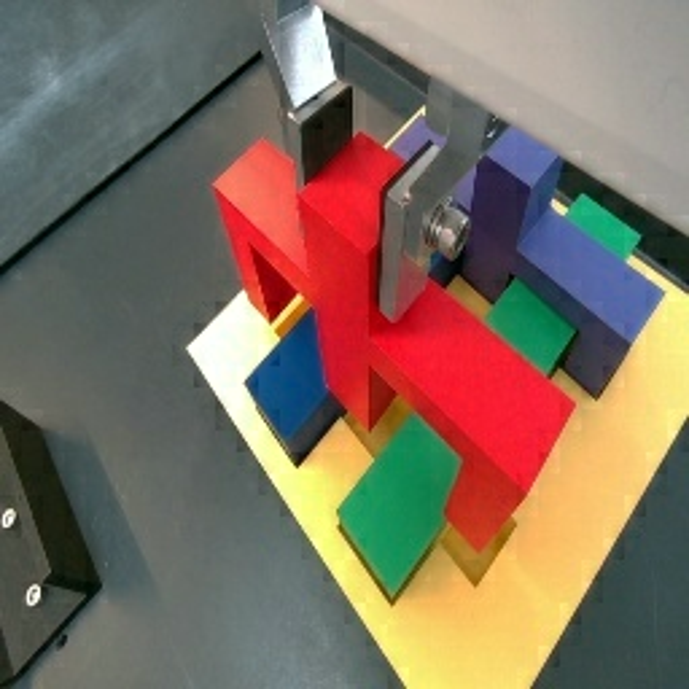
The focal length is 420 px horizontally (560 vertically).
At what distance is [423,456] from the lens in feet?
0.656

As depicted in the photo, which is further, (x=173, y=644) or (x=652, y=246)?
(x=652, y=246)

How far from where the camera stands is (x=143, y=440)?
1.024ft

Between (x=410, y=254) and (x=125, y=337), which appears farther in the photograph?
(x=125, y=337)

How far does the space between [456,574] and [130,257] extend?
33.8 centimetres

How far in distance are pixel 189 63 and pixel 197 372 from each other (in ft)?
0.885

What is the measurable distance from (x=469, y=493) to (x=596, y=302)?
10.3cm

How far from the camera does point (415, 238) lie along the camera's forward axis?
12.2 centimetres

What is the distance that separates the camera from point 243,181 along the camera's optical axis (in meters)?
0.193

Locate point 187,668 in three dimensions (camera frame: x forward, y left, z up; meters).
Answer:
(0.252, 0.091, -0.147)

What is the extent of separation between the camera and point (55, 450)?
1.044 ft

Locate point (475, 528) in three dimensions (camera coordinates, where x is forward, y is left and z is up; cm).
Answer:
(17.5, -5.8, -5.8)

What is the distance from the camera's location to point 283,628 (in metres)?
0.253

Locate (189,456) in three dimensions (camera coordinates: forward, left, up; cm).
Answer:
(30.3, 10.6, -6.1)

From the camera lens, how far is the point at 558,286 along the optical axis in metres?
0.209

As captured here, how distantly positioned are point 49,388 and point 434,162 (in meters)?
0.352

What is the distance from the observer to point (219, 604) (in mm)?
263

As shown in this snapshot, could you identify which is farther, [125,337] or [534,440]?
[125,337]

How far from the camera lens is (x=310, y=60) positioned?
0.130 meters

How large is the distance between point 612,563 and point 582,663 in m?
0.047

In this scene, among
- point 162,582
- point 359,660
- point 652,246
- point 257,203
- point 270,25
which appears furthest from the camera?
point 652,246

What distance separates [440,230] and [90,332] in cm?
33.8

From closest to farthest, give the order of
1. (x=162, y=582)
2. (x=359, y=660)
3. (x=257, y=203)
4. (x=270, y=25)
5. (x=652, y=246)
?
(x=270, y=25)
(x=257, y=203)
(x=359, y=660)
(x=162, y=582)
(x=652, y=246)
